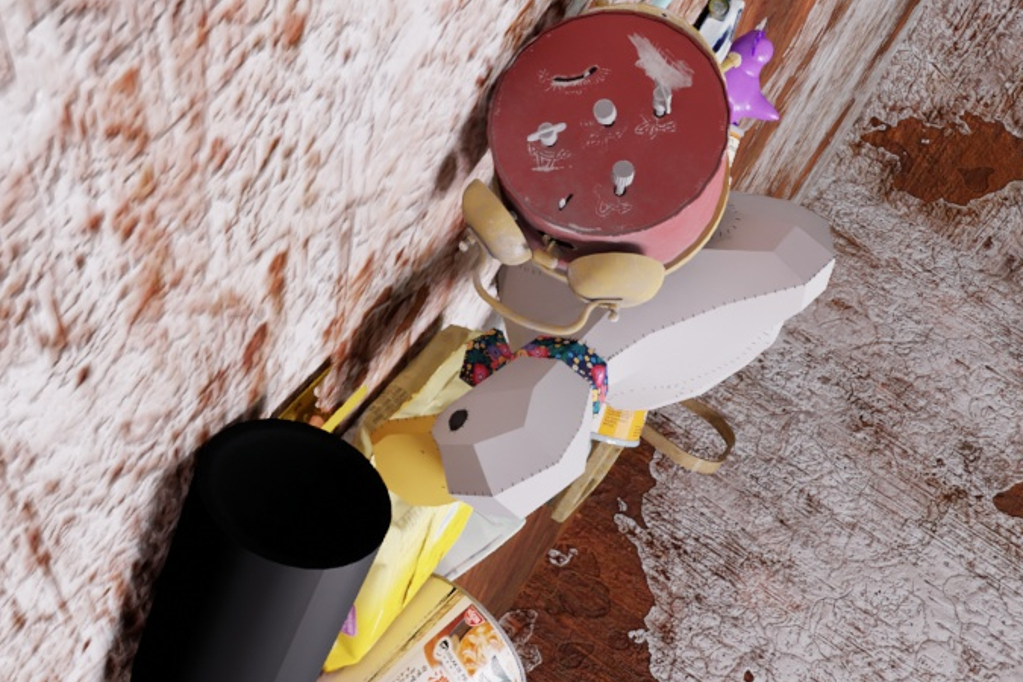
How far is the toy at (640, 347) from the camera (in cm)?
75.0
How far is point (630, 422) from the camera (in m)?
0.883
